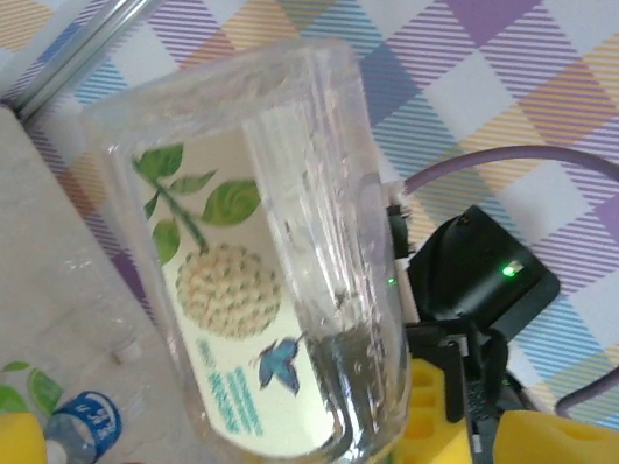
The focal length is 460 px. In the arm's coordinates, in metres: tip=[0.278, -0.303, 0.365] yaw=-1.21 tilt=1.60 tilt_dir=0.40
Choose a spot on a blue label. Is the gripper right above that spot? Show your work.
Blue label: pixel (91, 407)
Spot straight below the gripper: below the image
Gap right in the image ≈ 0.071 m
Gap up in the image ≈ 0.273 m
Image right, in the arm's axes = (cos(yaw), sin(yaw)) = (cos(-1.21), sin(-1.21)) = (0.353, -0.936)
Image up, in the arm's axes = (-sin(yaw), cos(yaw)) = (0.936, 0.353)
Move = gap right × image right + gap up × image up = 0.071 × (0.353, -0.936) + 0.273 × (0.936, 0.353) = (0.281, 0.030) m
Goal = tip + move = (0.278, -0.303) + (0.281, 0.030) = (0.559, -0.273) m
Distance to move = √(0.281² + 0.030²) = 0.283 m
Lined up (within 0.02 m)? 0.283 ≥ 0.02, so no
